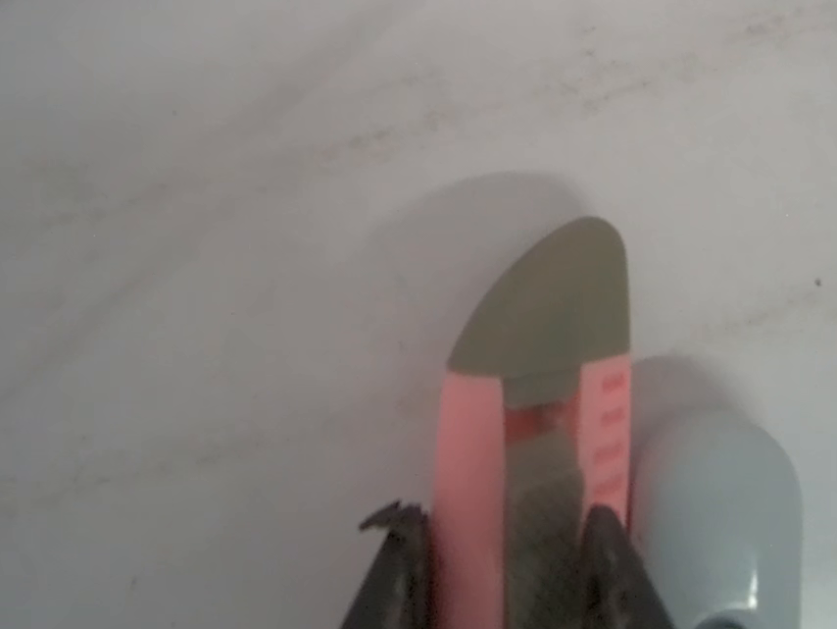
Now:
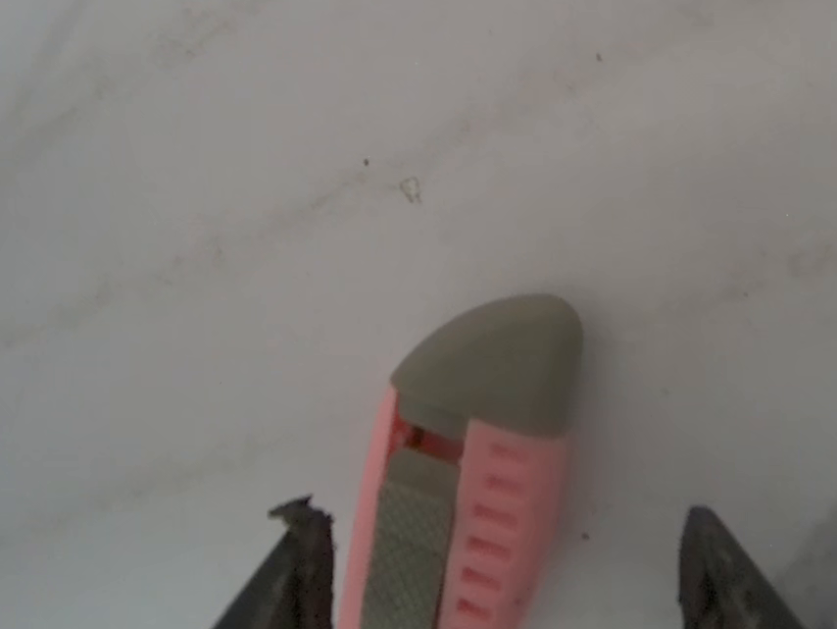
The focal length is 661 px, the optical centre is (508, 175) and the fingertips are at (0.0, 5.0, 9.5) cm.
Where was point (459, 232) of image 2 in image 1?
out of view
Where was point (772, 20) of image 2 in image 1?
out of view
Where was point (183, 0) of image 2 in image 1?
[583, 39]
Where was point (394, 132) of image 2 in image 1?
out of view
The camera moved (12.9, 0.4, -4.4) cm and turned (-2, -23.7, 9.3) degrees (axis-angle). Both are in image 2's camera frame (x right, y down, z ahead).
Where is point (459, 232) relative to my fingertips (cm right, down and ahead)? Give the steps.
Match in image 1: out of view, so can't triangulate
Estimated depth ≈ 12.4 cm
Right of the camera = (x - centre x) × depth / focal length = (459 - 508) × 12.4 / 661 = -0.9 cm
Down from the camera = (y - centre y) × depth / focal length = (232 - 175) × 12.4 / 661 = 1.1 cm
From the fingertips = (right, down, depth) - fingertips = (-0.9, 1.1, 12.4) - (0.0, 5.0, 9.5) = (-0.9, -3.9, 2.9) cm
Between the fingers? no
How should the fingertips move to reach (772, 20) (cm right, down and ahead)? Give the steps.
Match in image 1: out of view, so can't triangulate
Estimated depth ≈ 10.7 cm
Right of the camera = (x - centre x) × depth / focal length = (772 - 508) × 10.7 / 661 = 4.3 cm
Down from the camera = (y - centre y) × depth / focal length = (20 - 175) × 10.7 / 661 = -2.5 cm
From the fingertips = (right, down, depth) - fingertips = (4.3, -2.5, 10.7) - (0.0, 5.0, 9.5) = (4.3, -7.5, 1.2) cm
Between the fingers? no
